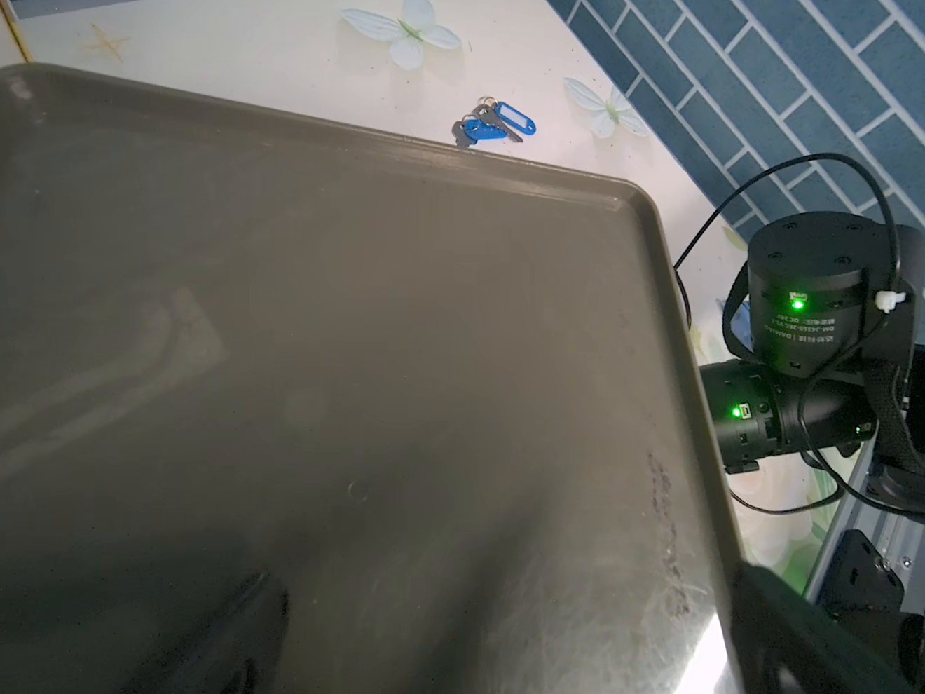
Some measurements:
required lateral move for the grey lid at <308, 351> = left
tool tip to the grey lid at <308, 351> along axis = 1.7 inches
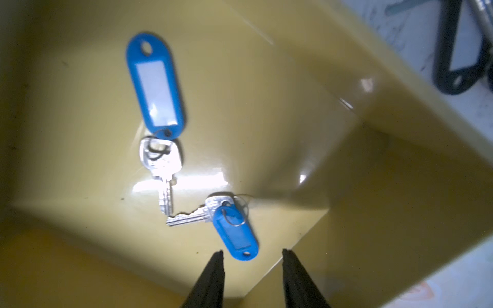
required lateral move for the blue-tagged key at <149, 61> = left
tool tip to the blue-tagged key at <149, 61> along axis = 1.4 inches
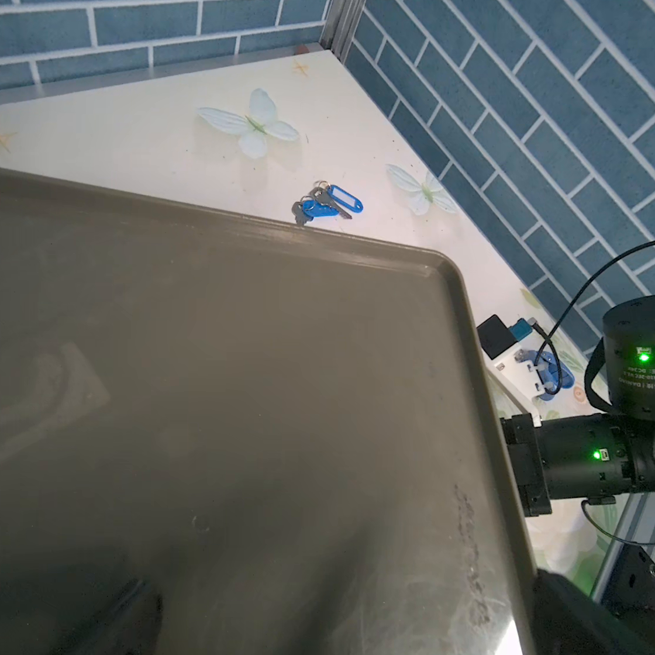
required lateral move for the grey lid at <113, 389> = left
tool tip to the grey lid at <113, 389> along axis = 1.4 inches
